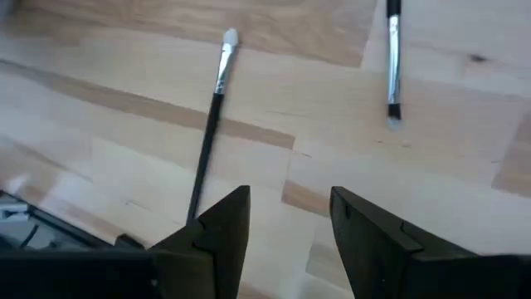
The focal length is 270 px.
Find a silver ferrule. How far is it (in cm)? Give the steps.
Pixel: (229, 49)
Endpoints: (220, 94), (229, 44)
Apparent size = √((229 - 220)² + (94 - 44)²) = 51 px
True size ≈ 3.0 cm
Distance = focal length × true size / apparent size = 270 × 3.0 / 51 = 15.9 cm
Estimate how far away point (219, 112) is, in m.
0.17
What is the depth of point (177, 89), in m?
0.18
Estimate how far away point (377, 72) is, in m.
0.14
